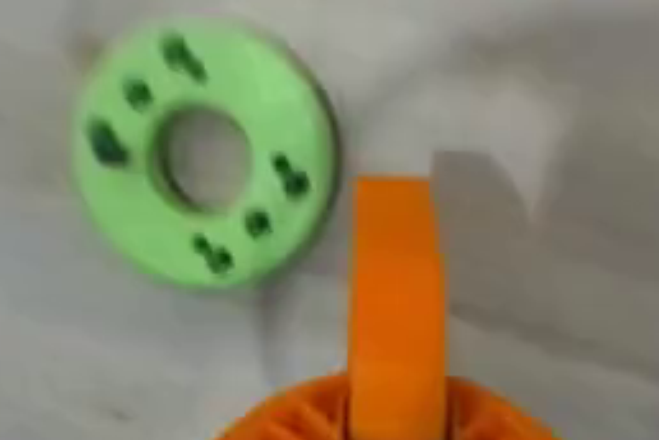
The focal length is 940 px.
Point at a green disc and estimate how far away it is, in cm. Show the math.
Location: (182, 67)
Opposite edges: (204, 21), (204, 285)
Apparent size = 285 - 21 = 264 px
Real size: about 8.8 cm
Distance = focal length * real size / apparent size = 940 * 8.8 / 264 = 31.3 cm
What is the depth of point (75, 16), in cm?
33.0
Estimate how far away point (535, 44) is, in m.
0.318
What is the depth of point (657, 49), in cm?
31.4
